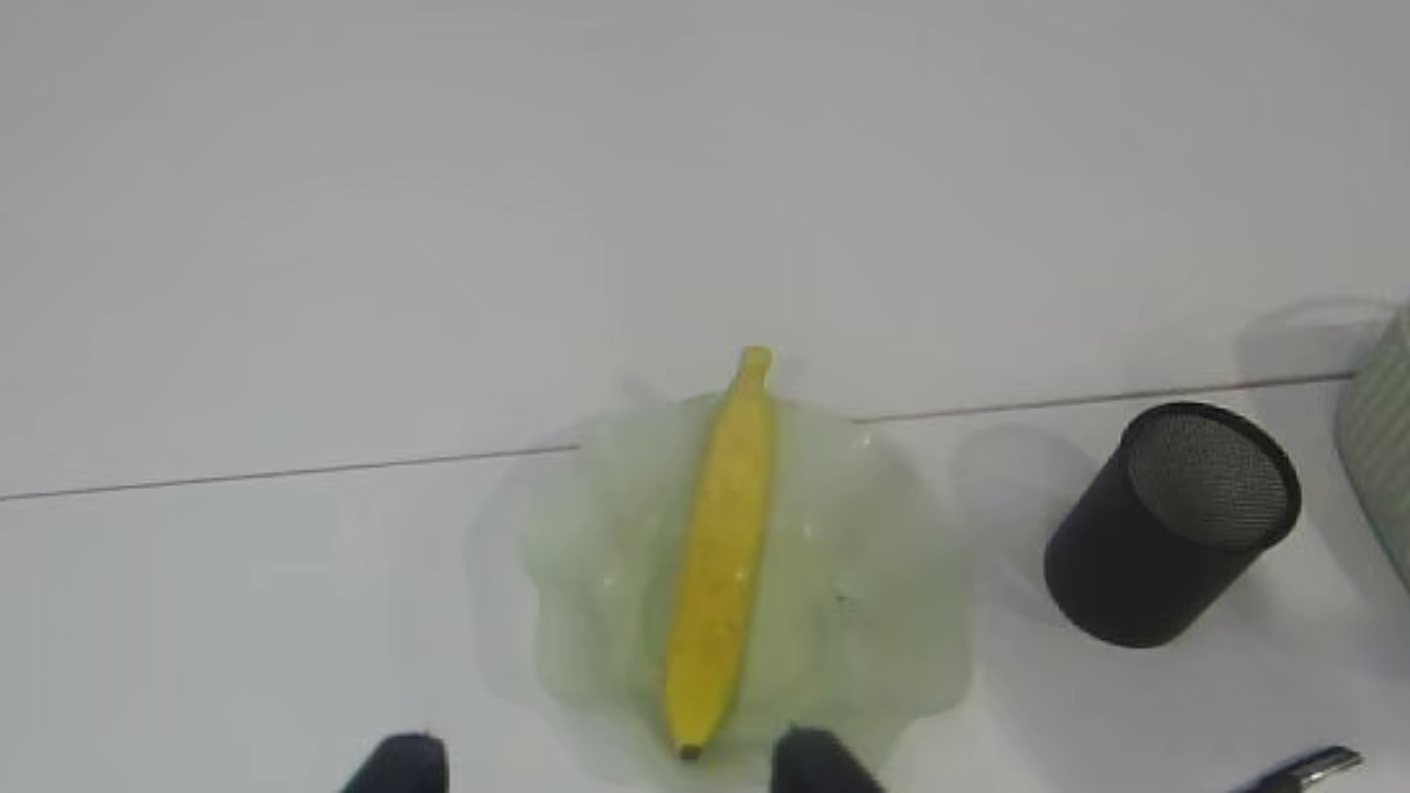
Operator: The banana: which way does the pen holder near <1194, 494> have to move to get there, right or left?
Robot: Left.
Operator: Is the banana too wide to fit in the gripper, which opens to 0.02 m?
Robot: Yes.
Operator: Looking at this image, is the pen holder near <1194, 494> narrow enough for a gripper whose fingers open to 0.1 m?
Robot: Yes.
